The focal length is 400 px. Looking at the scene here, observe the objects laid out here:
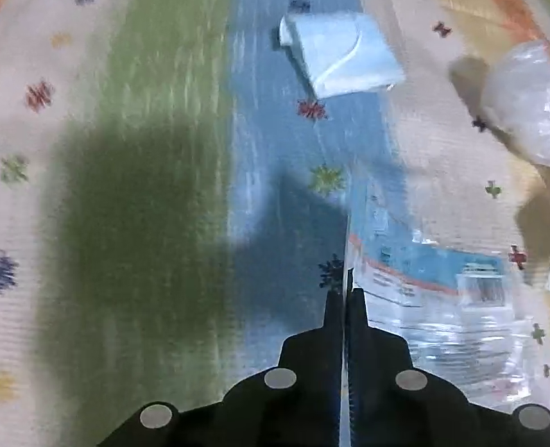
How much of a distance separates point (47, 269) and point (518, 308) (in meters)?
0.291

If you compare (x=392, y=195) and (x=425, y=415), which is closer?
(x=425, y=415)

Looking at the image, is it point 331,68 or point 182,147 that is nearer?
point 182,147

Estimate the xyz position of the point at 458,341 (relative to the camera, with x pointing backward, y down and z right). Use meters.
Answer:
(-0.206, 0.071, 0.105)

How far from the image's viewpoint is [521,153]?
0.939 ft

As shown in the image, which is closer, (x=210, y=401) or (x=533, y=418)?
(x=533, y=418)

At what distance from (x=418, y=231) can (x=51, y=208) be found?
0.220 meters

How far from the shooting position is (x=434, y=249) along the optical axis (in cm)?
23.1

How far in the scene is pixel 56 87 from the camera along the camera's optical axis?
22.5 centimetres

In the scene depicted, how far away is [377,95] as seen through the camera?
27.7 centimetres

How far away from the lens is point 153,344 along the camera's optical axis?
182 mm

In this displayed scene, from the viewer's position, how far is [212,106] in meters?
0.243

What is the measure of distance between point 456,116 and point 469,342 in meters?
0.182

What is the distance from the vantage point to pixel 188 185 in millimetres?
219

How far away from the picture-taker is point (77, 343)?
17.3 centimetres

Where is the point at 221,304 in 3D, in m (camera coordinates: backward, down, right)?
(-0.197, 0.041, -0.028)

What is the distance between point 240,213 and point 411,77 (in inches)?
7.39
